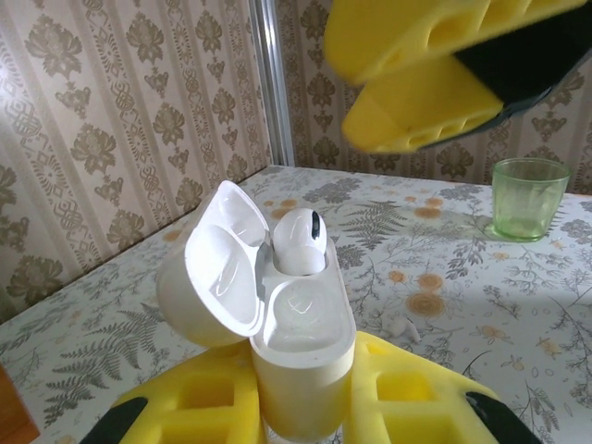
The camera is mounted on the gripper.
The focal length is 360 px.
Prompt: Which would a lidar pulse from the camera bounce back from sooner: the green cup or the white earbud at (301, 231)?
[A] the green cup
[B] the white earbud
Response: B

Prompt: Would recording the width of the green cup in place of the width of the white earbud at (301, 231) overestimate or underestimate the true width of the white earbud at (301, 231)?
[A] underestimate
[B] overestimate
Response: B

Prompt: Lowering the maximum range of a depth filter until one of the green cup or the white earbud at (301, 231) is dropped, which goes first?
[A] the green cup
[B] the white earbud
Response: A

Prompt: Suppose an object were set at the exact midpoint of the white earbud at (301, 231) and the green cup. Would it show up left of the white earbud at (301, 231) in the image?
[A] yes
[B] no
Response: B

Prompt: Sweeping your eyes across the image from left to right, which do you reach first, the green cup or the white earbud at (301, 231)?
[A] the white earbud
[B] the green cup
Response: A

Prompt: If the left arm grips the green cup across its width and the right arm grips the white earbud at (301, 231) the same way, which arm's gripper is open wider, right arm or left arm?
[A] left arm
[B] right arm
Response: A

